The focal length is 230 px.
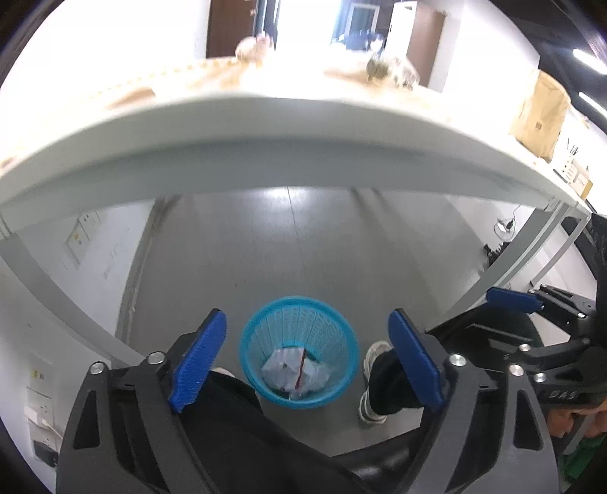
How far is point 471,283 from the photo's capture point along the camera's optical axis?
1013 millimetres

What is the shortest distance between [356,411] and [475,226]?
1.533m

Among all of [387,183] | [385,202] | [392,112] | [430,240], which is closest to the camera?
[392,112]

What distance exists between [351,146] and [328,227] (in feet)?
3.395

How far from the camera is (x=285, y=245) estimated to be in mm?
1029

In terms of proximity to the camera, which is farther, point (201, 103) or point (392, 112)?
point (392, 112)

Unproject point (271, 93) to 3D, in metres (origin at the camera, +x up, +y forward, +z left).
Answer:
(0.070, 0.085, 0.016)

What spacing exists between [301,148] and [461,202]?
6.628ft

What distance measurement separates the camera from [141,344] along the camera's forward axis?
623 millimetres

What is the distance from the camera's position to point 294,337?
691 mm

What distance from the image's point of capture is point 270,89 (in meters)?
0.085

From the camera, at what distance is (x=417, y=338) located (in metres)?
0.086

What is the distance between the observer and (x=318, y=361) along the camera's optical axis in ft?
2.269

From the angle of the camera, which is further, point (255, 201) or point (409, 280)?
point (255, 201)

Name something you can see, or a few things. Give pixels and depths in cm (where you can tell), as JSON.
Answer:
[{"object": "blue plastic wastebasket", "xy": [300, 352], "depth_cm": 62.8}, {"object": "table", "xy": [266, 152], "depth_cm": 10.7}, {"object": "cardboard box", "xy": [539, 114]}]

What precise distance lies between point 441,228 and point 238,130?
148.5 centimetres

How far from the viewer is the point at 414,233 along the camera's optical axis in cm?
121.2

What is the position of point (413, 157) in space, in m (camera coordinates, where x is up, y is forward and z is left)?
(0.058, 0.126, -0.066)
